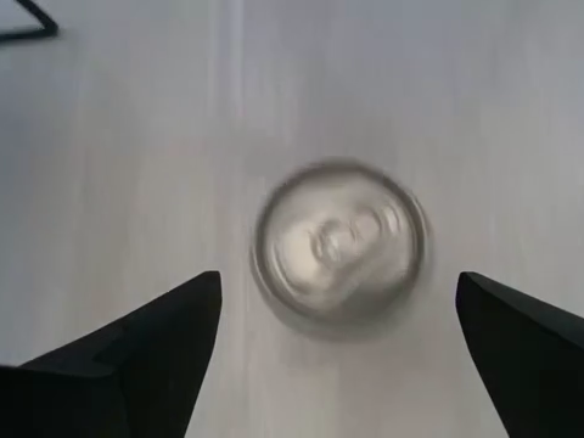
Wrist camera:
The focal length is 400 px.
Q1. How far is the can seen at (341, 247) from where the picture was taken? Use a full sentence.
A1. The depth of the can seen at (341, 247) is 24 centimeters.

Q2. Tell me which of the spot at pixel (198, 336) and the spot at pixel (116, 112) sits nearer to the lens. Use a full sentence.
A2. Measured from the camera, the closer of the spot at pixel (198, 336) and the spot at pixel (116, 112) is the spot at pixel (198, 336).

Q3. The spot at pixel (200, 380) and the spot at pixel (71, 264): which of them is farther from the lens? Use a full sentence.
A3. Looking at the spot at pixel (200, 380) and the spot at pixel (71, 264), the one further back is the spot at pixel (71, 264).

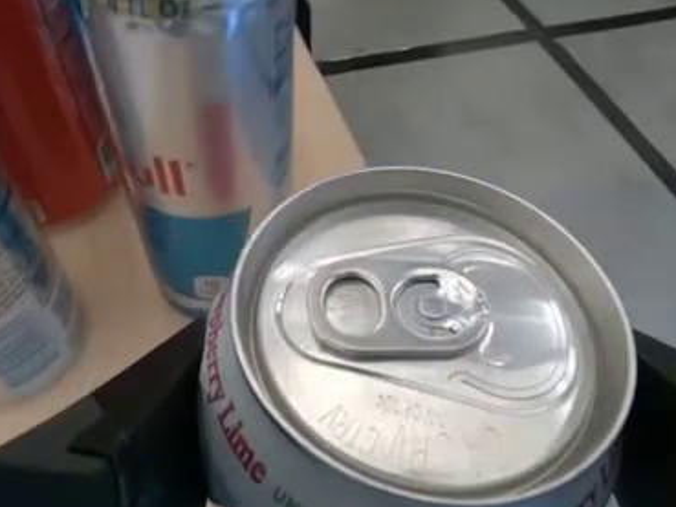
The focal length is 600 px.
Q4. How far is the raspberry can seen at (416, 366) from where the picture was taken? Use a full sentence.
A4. The depth of the raspberry can seen at (416, 366) is 8 centimeters.

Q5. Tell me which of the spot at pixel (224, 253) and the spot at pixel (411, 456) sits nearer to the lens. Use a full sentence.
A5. Measured from the camera, the closer of the spot at pixel (224, 253) and the spot at pixel (411, 456) is the spot at pixel (411, 456).

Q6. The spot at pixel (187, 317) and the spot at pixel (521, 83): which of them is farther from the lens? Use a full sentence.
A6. Looking at the spot at pixel (187, 317) and the spot at pixel (521, 83), the one further back is the spot at pixel (521, 83).

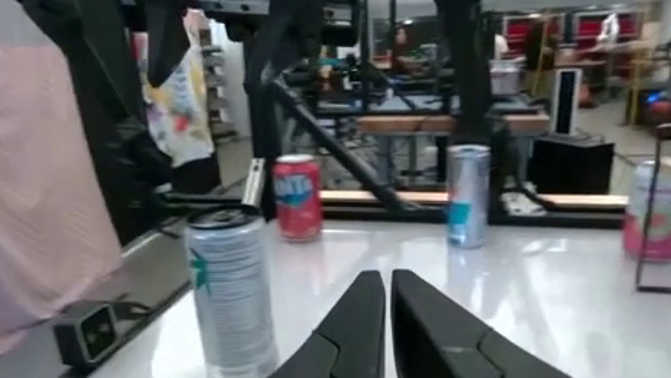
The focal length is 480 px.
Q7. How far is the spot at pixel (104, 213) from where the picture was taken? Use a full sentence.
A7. The depth of the spot at pixel (104, 213) is 275 centimeters.

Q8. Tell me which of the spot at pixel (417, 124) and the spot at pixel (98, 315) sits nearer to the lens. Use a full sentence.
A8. Measured from the camera, the closer of the spot at pixel (417, 124) and the spot at pixel (98, 315) is the spot at pixel (98, 315).

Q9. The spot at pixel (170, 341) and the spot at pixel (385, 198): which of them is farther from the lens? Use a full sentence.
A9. Looking at the spot at pixel (170, 341) and the spot at pixel (385, 198), the one further back is the spot at pixel (385, 198).

